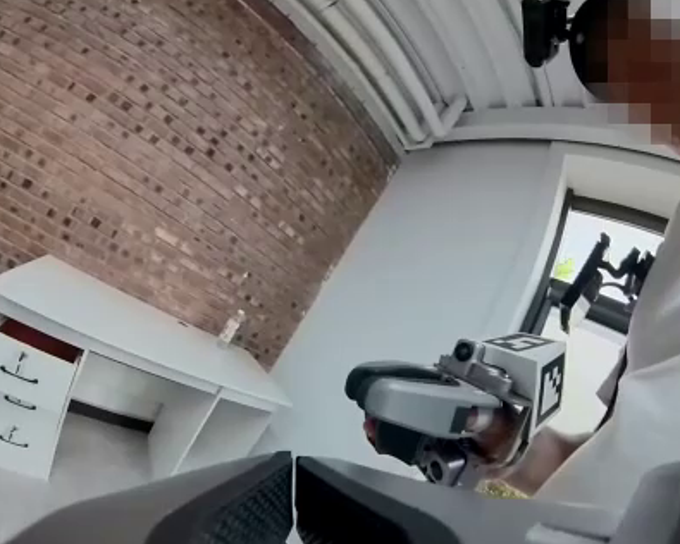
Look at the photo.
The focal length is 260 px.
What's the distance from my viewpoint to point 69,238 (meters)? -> 0.712 m
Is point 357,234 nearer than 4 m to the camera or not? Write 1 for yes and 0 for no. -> 1
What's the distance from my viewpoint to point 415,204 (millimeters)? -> 1475 mm
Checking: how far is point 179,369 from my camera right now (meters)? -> 0.621 m
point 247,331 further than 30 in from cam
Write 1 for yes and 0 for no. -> 1
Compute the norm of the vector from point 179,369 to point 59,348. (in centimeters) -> 35.3 cm
